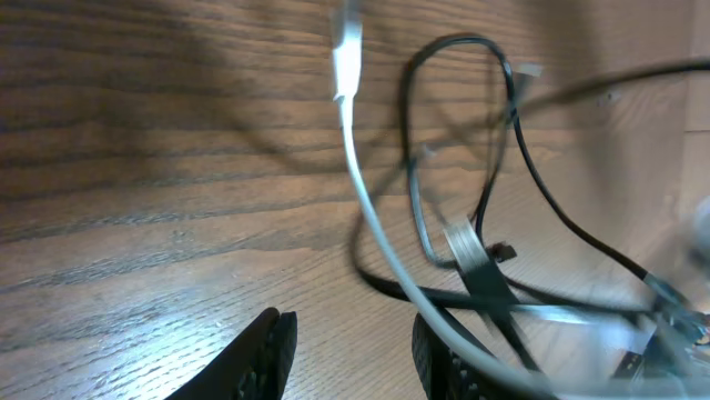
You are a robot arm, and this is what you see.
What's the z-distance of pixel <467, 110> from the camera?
From the viewpoint of this photo, pixel <467, 110> is 24 centimeters away.

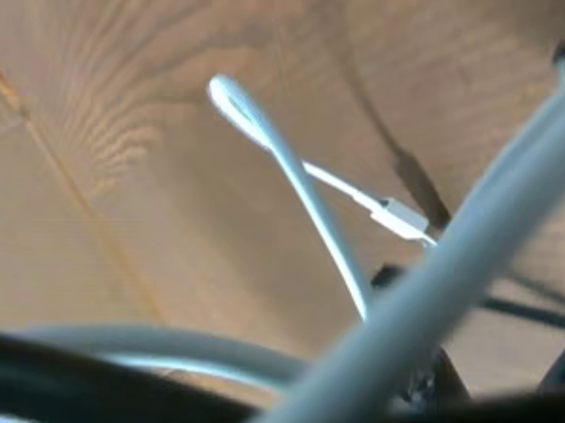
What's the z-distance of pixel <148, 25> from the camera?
From the viewpoint of this photo, pixel <148, 25> is 30 centimeters away.

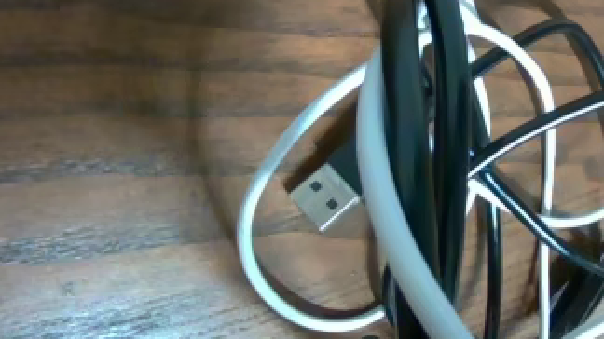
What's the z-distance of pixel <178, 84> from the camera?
From the viewpoint of this photo, pixel <178, 84> is 14 centimeters away.

